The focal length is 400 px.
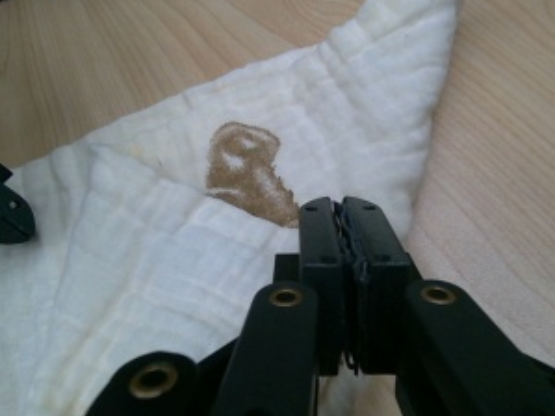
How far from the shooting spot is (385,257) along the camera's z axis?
0.244 ft

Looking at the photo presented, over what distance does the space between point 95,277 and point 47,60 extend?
14.0 centimetres

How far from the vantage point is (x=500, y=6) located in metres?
0.17

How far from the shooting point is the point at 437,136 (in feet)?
0.47

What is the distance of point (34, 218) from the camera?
0.16m

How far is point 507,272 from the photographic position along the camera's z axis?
11.8 cm

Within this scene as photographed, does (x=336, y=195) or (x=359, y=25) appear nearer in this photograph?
(x=336, y=195)

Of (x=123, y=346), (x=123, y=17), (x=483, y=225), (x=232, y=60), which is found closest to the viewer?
(x=123, y=346)

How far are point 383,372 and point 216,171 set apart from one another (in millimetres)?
94

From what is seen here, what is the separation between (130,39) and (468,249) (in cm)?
17.8

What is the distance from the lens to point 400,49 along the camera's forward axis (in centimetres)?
13.5

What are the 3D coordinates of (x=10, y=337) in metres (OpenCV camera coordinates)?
(-0.086, 0.042, 0.136)

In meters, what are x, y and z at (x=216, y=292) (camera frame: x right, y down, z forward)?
(-0.015, 0.021, 0.104)

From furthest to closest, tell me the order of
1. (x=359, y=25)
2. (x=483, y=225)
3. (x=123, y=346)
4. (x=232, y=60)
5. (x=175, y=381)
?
(x=232, y=60)
(x=359, y=25)
(x=483, y=225)
(x=123, y=346)
(x=175, y=381)

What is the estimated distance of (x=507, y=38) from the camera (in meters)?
0.16

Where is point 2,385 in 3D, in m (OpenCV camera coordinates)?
(-0.084, 0.054, 0.129)

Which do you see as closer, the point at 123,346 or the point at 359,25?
the point at 123,346

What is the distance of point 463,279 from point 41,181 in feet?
0.52

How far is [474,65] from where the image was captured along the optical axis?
6.13 inches

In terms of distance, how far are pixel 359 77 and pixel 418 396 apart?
10.5 centimetres

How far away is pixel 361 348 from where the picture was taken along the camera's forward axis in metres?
0.08

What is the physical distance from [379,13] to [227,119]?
6.9 cm

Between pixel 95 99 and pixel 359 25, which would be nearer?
pixel 359 25
